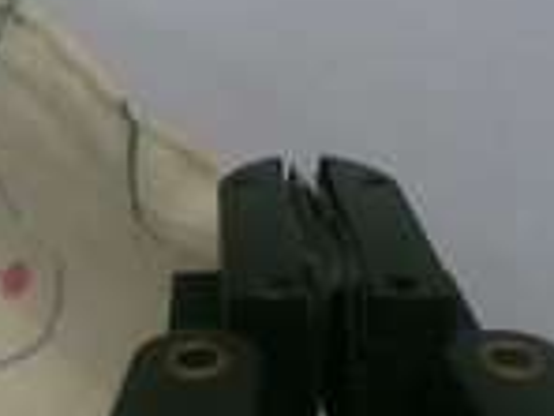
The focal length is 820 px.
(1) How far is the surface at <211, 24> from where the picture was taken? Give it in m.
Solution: 0.232 m
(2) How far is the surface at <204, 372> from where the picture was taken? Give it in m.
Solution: 0.070 m
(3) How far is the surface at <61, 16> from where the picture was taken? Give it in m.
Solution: 0.234 m
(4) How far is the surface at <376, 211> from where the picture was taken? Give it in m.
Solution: 0.095 m
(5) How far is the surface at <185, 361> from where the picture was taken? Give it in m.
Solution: 0.073 m
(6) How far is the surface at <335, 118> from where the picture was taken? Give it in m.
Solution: 0.213 m
